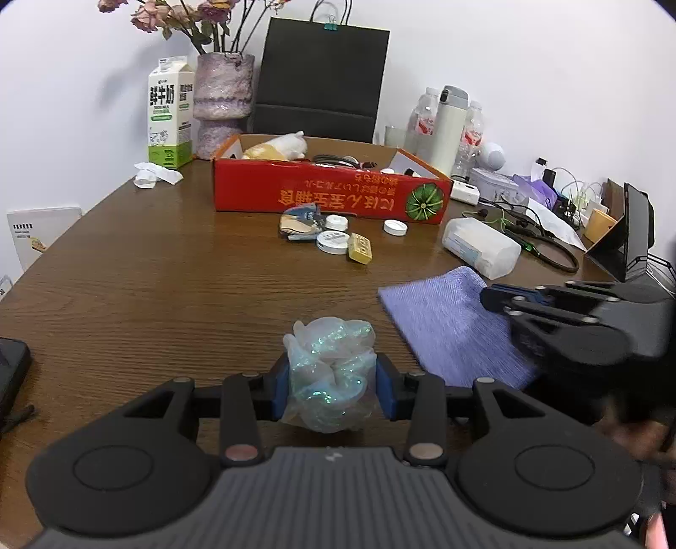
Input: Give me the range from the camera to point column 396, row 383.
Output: 0.105 meters
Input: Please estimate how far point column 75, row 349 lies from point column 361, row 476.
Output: 0.236 meters
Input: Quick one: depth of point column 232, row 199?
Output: 0.380 meters
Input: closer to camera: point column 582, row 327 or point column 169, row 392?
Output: point column 169, row 392
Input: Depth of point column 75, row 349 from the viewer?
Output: 0.174 meters
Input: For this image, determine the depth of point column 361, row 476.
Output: 0.052 meters
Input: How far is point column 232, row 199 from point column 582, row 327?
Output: 0.388 meters
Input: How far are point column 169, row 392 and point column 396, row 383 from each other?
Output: 0.076 meters
